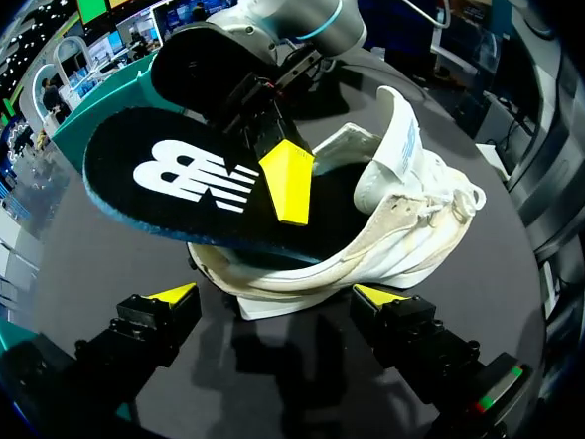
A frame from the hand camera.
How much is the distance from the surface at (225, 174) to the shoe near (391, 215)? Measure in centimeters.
8.3 cm

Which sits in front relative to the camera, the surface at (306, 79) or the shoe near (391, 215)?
The shoe near (391, 215)

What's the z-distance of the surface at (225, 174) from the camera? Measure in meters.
0.081 m

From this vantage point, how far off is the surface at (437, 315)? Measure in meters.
0.161 m

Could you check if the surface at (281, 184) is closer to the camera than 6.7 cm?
No

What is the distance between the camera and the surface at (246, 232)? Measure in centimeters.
7.8 cm

